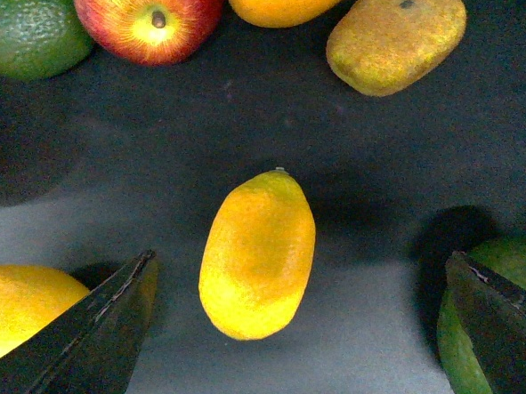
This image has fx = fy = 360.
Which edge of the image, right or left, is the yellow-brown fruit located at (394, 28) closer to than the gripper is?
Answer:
right
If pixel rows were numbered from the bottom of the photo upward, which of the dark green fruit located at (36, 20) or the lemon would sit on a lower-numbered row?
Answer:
the lemon
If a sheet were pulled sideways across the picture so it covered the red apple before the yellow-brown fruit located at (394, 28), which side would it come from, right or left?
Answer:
left
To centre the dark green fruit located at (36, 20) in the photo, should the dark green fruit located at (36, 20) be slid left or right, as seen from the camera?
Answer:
right
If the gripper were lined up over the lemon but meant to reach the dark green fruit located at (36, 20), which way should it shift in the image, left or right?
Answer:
left
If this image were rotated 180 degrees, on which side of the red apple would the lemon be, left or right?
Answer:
left
